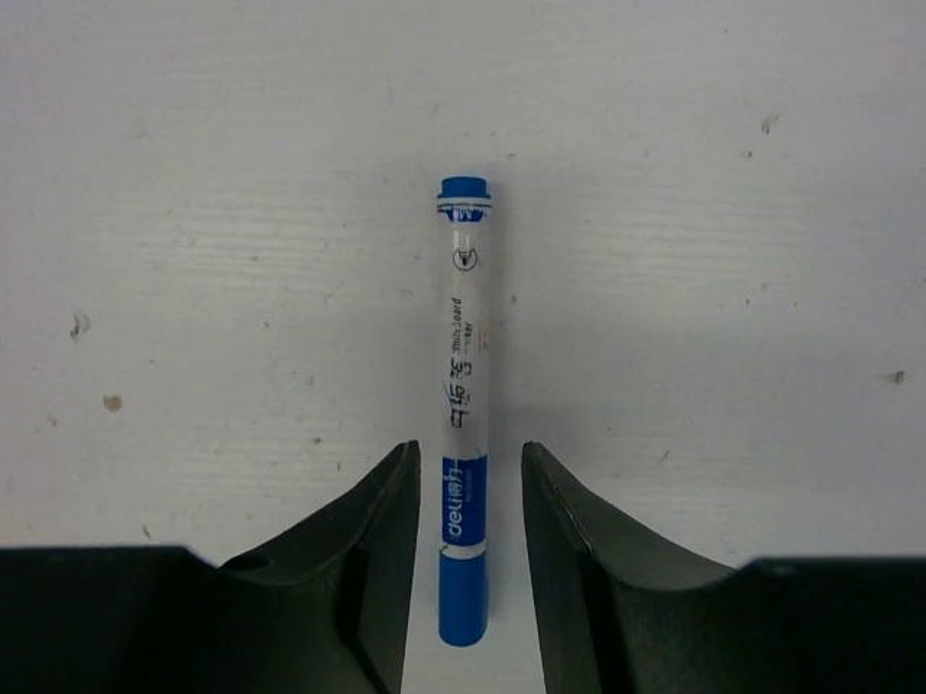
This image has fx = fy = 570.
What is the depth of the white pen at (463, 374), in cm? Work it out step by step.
Real span: about 14.3 cm
Endpoints: (463, 175), (463, 647)
Apparent span = 647 - 175 = 472 px
Depth = focal length * real span / apparent span = 570 * 14.3 / 472 = 17.3 cm
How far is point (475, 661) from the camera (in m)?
0.19
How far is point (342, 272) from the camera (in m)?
0.17
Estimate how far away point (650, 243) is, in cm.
16.4
